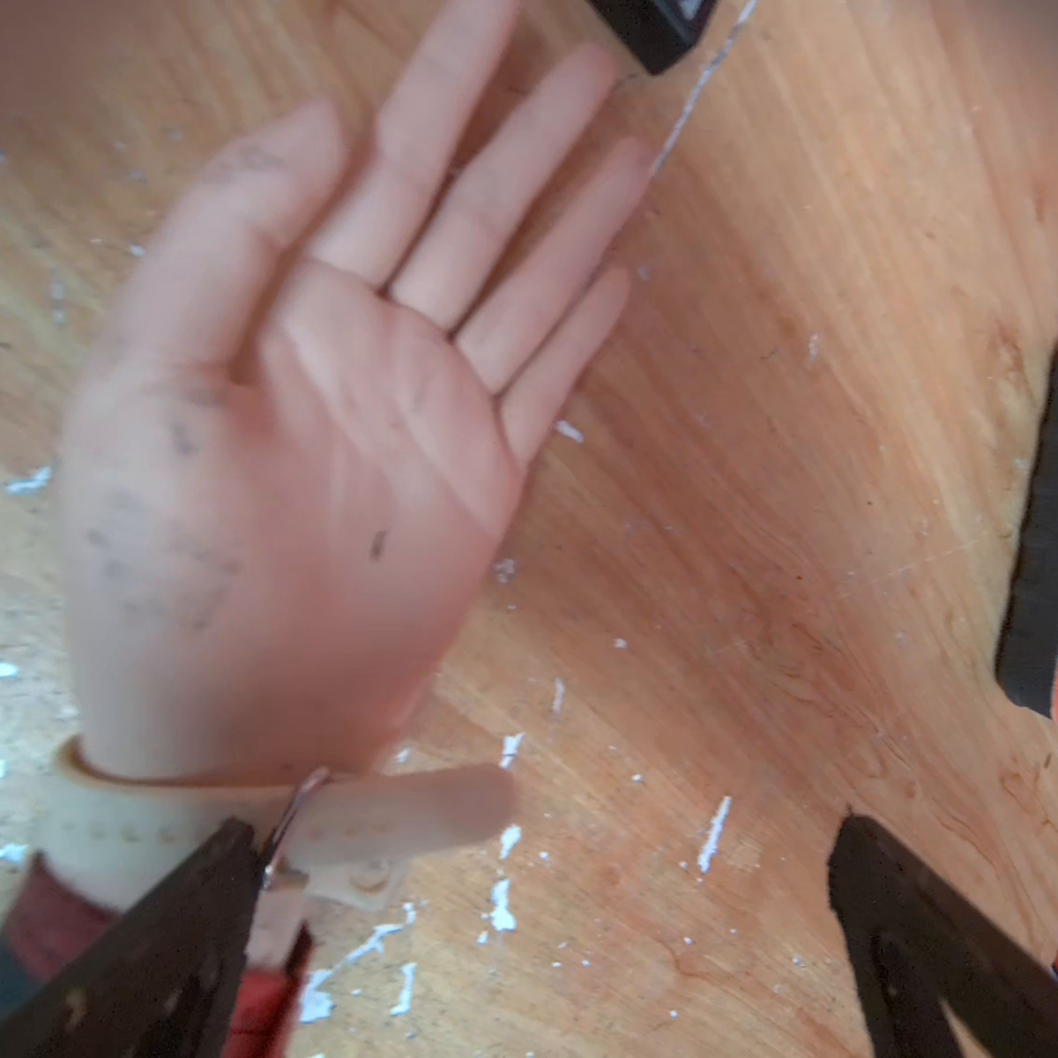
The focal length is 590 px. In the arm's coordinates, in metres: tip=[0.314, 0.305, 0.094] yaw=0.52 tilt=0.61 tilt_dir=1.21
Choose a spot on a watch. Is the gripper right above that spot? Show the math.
Watch: pixel (137, 817)
Where the gripper would land: (418, 685)
Offset right in the image ≈ -0.060 m
Offset up in the image ≈ 0.002 m
Image right, in the arm's axes = (cos(yaw), sin(yaw)) = (cos(0.52), sin(0.52)) = (0.868, 0.497)
Image up, in the arm's axes = (-sin(yaw), cos(yaw)) = (-0.497, 0.868)
Move = offset right × image right + offset up × image up = -0.060 × (0.868, 0.497) + 0.002 × (-0.497, 0.868) = (-0.053, -0.028) m
New position = tip + move = (0.314, 0.305) + (-0.053, -0.028) = (0.261, 0.277) m
Distance to move = √((-0.053)² + (-0.028)²) = 0.060 m
Lined up (within 0.02 m)? 0.060 ≥ 0.02, so no
